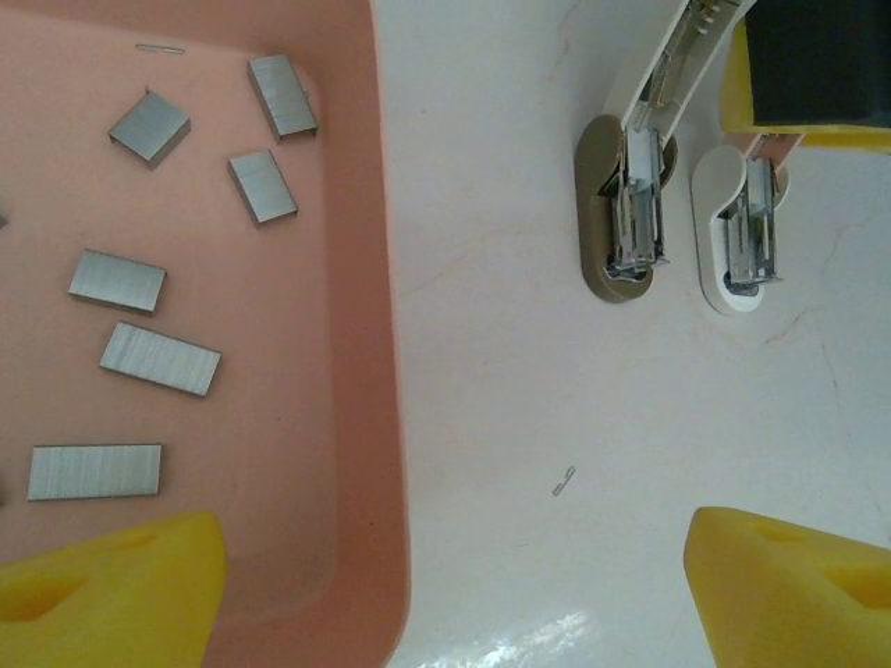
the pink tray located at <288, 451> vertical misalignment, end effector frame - Down by 24 mm.
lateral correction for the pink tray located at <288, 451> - Left.
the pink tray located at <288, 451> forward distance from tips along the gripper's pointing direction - 53 mm.
